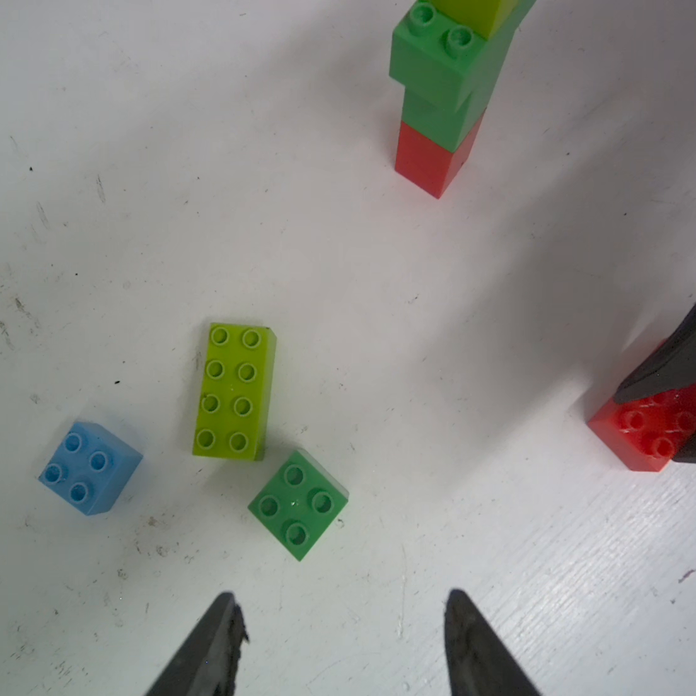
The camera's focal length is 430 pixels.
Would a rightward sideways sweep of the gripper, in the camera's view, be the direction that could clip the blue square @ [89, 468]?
No.
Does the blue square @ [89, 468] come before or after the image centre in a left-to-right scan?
Before.
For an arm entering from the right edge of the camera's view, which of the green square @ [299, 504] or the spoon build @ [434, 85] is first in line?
The spoon build.
